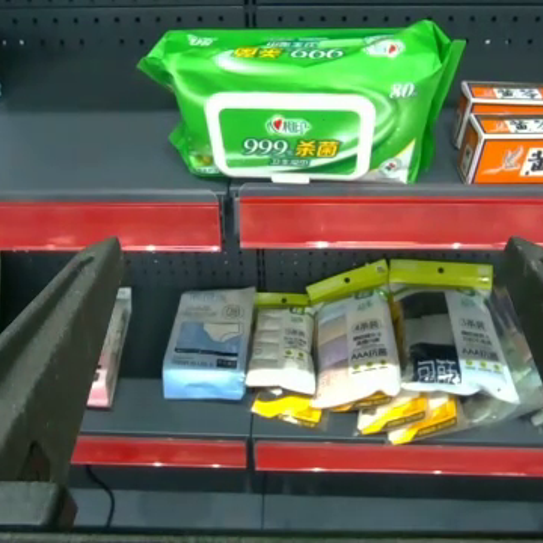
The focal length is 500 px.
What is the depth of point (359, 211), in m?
0.376
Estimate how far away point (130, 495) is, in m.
0.998
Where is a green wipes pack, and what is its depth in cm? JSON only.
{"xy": [311, 103], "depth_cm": 32.2}
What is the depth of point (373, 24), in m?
0.574
